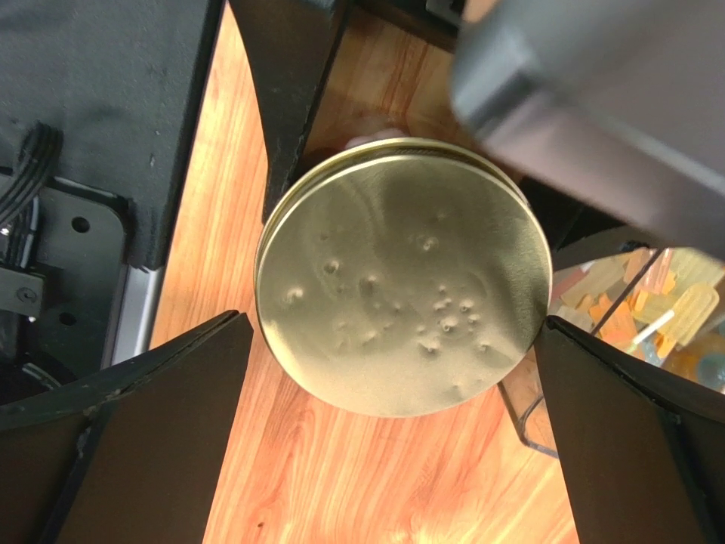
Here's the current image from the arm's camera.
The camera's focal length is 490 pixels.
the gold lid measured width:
79 mm
